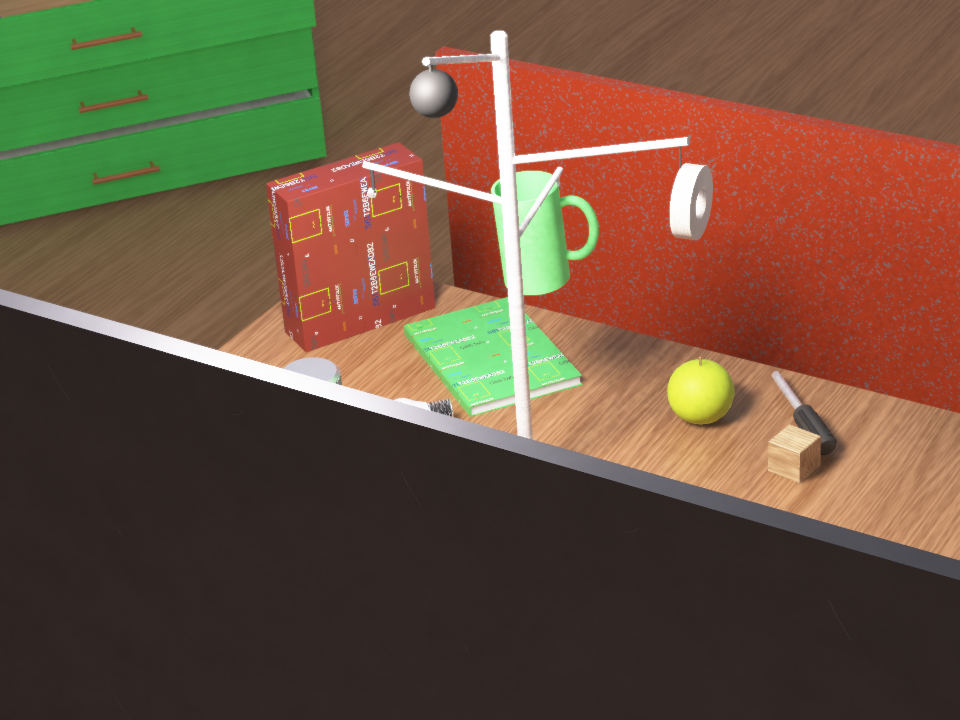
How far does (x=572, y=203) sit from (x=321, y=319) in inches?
16.86

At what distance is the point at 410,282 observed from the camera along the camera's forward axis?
2.67 metres

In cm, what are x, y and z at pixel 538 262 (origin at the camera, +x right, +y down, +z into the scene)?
(6.1, -10.1, 233.2)

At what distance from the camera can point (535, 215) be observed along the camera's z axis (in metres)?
2.30

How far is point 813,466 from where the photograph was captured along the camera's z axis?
2.36 meters

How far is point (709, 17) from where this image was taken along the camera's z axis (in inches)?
195.67

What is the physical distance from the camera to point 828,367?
112.40 inches

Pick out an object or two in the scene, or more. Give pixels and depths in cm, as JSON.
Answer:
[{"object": "book", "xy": [485, 356], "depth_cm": 257.8}, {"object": "screwdriver", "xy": [807, 417], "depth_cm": 241.0}]

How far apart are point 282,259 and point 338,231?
0.250 ft

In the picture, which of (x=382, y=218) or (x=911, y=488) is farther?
(x=382, y=218)

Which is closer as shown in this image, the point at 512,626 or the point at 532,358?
the point at 512,626

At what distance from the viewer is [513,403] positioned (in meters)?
2.51

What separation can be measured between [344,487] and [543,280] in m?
0.65

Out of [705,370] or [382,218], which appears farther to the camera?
[382,218]

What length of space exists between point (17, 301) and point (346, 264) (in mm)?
782

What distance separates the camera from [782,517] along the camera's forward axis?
1539 millimetres

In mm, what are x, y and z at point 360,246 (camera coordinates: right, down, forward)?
(-138, -131, 2608)

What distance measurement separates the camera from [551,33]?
495.2 cm
